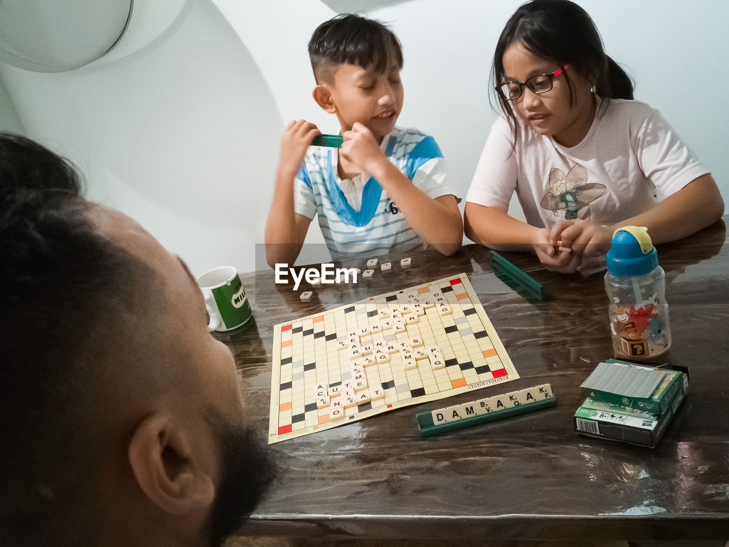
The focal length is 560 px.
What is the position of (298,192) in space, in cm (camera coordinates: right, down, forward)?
(-16, -20, 138)

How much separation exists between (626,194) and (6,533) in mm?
1224

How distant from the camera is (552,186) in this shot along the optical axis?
1.30 m

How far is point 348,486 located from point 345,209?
0.83 meters

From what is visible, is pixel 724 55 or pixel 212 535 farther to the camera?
pixel 724 55

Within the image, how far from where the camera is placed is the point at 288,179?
1382mm

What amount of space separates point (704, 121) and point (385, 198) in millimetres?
693

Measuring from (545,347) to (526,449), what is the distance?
210 mm

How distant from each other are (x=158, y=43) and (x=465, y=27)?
28.3 inches

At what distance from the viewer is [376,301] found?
1.07 m

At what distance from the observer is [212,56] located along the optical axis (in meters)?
1.32

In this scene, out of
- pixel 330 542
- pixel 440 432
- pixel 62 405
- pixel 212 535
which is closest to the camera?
pixel 62 405

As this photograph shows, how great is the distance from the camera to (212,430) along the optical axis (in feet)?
1.64

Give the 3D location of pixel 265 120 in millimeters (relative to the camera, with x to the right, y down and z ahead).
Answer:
(-236, -364, 1345)

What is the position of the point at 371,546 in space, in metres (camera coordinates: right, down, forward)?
(0.01, 0.41, 0.85)

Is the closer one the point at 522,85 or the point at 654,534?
the point at 654,534

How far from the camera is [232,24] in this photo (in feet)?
4.21

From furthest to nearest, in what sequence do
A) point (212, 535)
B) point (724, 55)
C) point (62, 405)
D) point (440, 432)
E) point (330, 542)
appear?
1. point (724, 55)
2. point (330, 542)
3. point (440, 432)
4. point (212, 535)
5. point (62, 405)

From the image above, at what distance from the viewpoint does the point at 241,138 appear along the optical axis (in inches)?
53.9

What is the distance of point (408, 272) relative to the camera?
1.15 m

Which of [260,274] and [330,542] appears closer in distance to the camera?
[330,542]

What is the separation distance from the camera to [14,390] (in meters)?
0.34

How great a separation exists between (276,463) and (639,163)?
0.97 m
